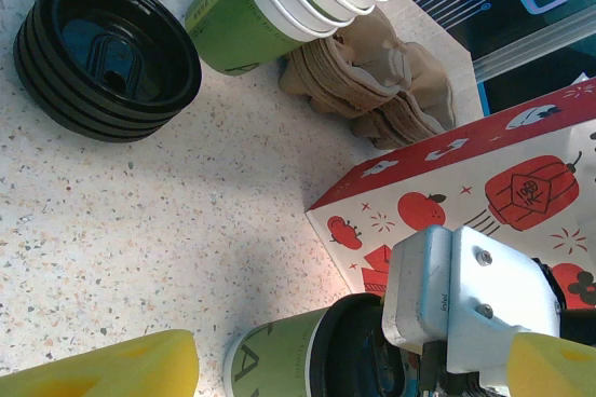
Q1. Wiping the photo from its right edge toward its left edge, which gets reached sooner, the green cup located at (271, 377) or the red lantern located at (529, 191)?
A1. the red lantern

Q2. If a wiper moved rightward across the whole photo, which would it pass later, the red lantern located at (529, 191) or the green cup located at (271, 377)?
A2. the red lantern

